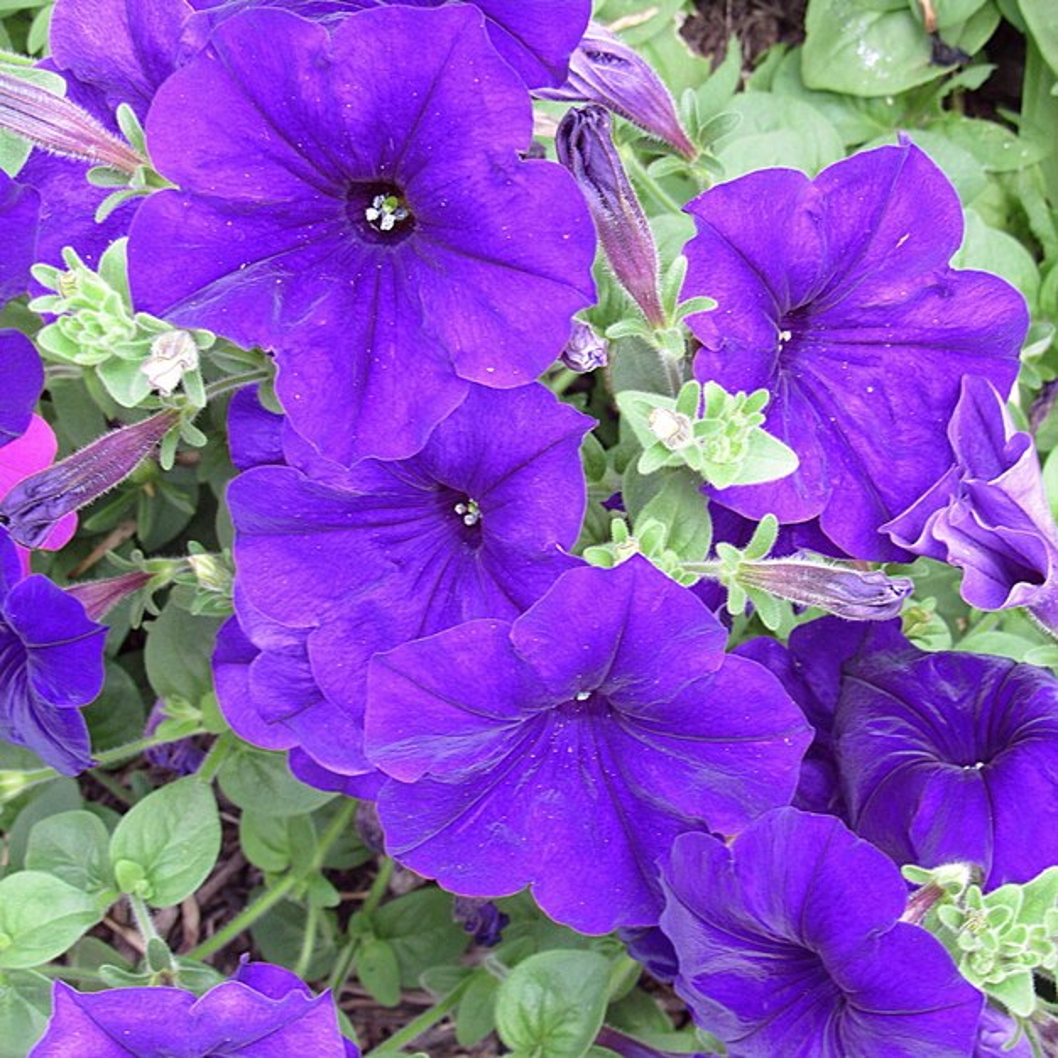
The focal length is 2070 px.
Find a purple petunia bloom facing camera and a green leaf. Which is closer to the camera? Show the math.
Purple petunia bloom facing camera: at (575, 746), depth ≈ 32.8 cm
Green leaf: at (778, 136), depth ≈ 42.2 cm
Depths: 32.8 < 42.2
Answer: purple petunia bloom facing camera
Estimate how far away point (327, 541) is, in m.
0.331
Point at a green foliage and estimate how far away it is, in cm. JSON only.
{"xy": [168, 844], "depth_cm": 37.3}
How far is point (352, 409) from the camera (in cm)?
30.2
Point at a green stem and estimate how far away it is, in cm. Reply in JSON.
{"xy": [278, 888], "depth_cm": 41.3}
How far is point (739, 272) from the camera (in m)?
0.324
